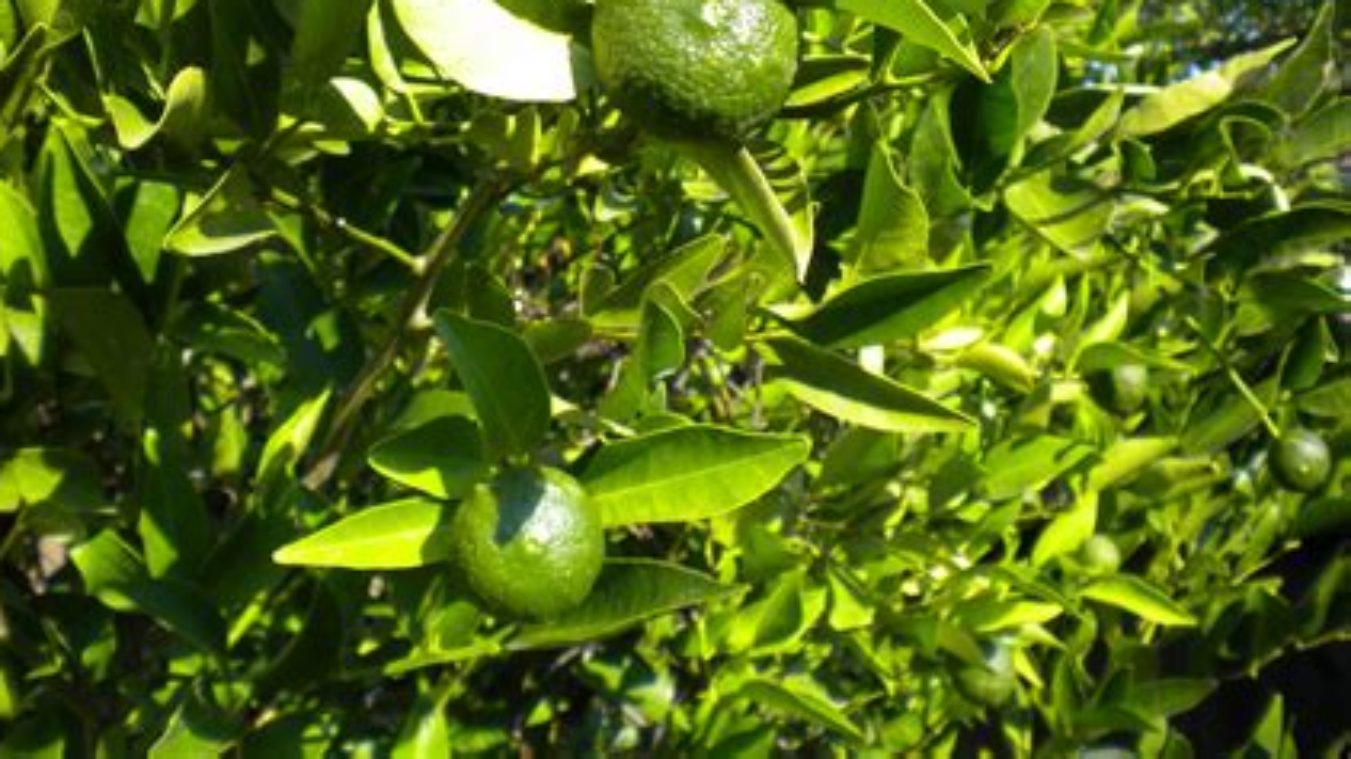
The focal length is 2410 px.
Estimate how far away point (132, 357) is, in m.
0.772
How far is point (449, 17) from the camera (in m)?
0.585
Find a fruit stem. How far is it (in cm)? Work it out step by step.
Location: (401, 325)
Edges: (305, 485), (491, 177)
Size in the image = √((491 − 305)² + (485 − 177)²) = 360 px
Physical size ≈ 10.9 cm
Distance = focal length × physical size / size in the image = 2410 × 10.9 / 360 = 73.0 cm
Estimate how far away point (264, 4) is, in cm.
73.8
